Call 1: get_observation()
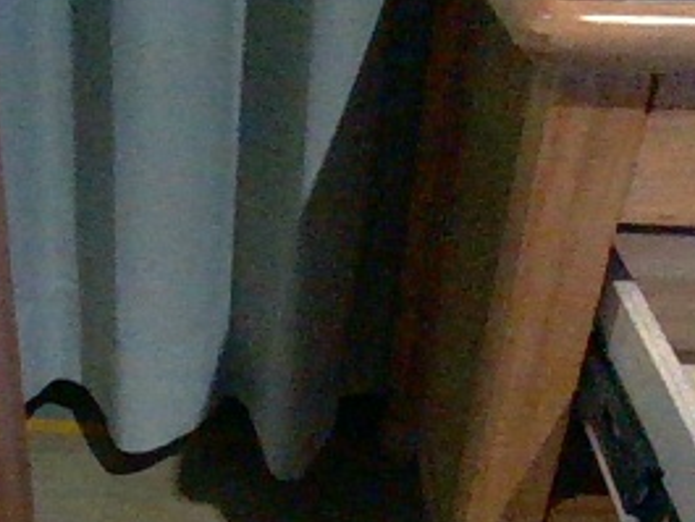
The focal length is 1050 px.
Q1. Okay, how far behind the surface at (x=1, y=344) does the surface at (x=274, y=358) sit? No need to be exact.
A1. 439 millimeters

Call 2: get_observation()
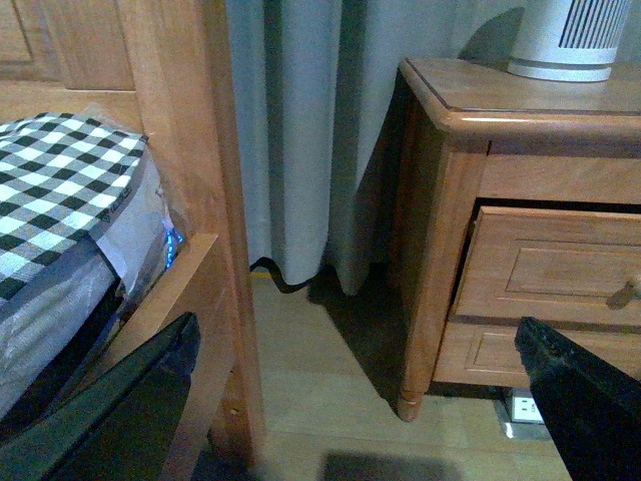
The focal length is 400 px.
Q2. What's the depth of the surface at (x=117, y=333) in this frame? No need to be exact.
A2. 250 millimeters

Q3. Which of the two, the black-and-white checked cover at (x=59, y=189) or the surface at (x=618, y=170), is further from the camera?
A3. The surface at (x=618, y=170)

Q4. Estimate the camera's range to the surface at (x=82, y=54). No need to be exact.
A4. 293 millimeters

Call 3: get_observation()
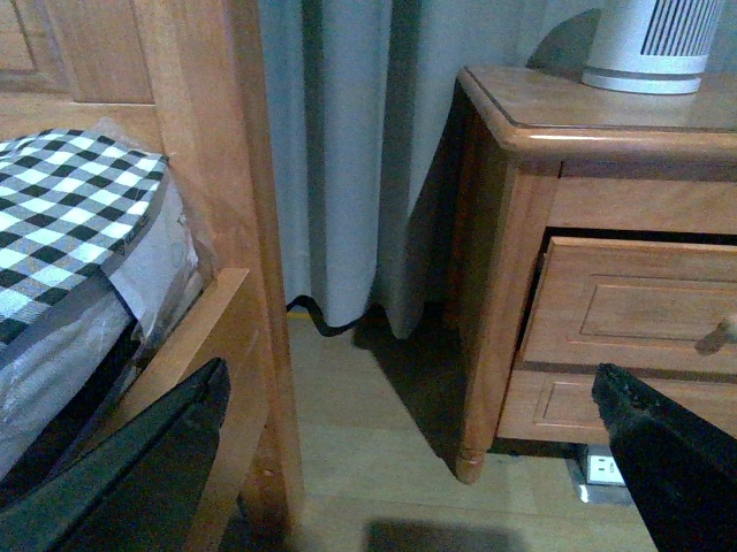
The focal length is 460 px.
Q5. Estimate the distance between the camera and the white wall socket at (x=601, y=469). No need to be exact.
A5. 617 millimeters

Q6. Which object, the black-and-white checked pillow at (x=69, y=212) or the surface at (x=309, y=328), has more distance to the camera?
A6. The surface at (x=309, y=328)

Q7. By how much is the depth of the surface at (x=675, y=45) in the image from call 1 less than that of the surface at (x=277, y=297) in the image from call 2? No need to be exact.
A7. 518 millimeters

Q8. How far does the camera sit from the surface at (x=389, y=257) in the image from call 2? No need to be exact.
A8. 894 millimeters

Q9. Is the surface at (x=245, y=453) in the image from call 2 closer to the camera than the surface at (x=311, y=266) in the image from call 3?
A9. Yes

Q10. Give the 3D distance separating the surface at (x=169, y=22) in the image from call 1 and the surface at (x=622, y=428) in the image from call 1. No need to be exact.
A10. 446 millimeters

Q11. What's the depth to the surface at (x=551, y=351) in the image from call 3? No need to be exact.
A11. 469 millimeters

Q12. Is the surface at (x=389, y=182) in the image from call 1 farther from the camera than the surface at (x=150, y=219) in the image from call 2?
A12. Yes

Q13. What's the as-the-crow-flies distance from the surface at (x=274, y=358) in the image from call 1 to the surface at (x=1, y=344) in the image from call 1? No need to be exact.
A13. 449 millimeters

